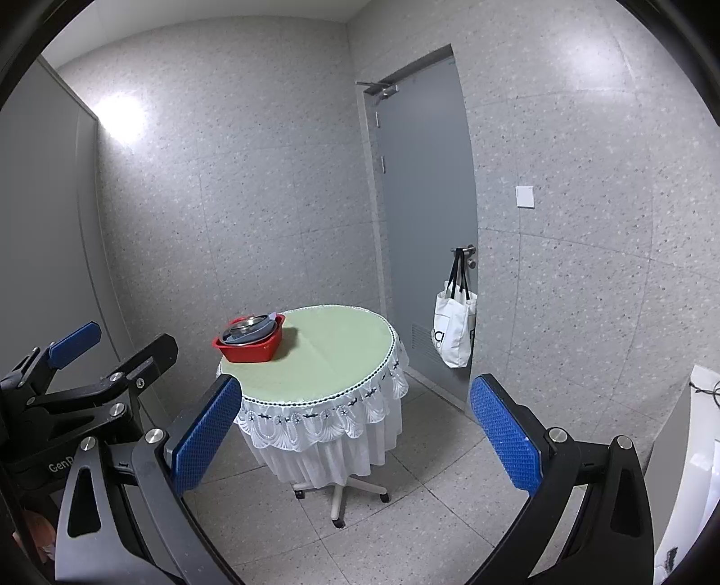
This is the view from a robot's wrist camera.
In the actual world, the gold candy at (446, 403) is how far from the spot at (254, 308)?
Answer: I can't find the gold candy in this picture.
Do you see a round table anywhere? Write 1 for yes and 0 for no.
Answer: 1
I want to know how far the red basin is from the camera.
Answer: About 30.9 inches.
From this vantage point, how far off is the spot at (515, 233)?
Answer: About 40.5 inches.
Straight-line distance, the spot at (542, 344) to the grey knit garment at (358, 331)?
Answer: The camera can't see the grey knit garment from here.
